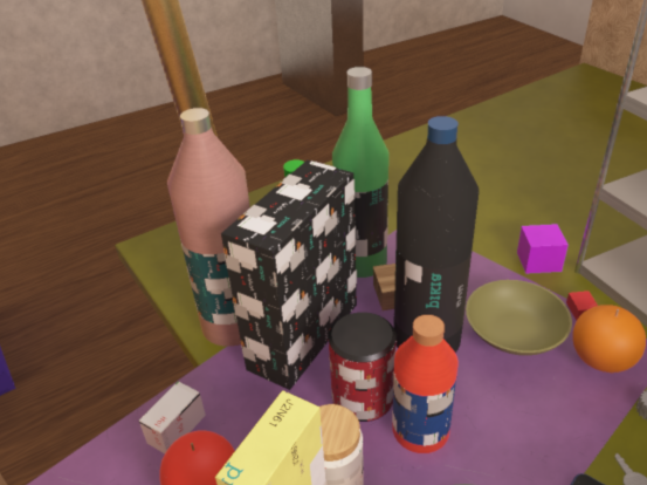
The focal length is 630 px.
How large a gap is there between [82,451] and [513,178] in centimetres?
80.8

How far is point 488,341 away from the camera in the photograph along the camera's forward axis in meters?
0.768

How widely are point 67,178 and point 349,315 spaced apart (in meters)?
2.297

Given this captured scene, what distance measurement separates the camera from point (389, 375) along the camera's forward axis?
69.0 centimetres

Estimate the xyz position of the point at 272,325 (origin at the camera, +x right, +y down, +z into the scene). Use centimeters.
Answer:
(-5.8, 9.2, 70.6)

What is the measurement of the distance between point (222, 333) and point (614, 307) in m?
0.486

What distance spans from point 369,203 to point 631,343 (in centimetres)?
36.2

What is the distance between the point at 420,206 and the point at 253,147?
7.384ft

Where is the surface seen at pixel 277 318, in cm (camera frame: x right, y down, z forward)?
(-5.0, 8.3, 69.3)

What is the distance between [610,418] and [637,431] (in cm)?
3.0

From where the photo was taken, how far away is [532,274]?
910mm

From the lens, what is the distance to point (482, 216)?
1.030m

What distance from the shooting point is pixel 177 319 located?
0.875m

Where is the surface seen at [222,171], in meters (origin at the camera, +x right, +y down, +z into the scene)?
(-0.110, -0.077, 0.689)

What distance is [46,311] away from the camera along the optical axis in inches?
80.39

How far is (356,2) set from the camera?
9.081 ft

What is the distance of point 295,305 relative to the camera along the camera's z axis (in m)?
0.711

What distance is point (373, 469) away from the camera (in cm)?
67.6
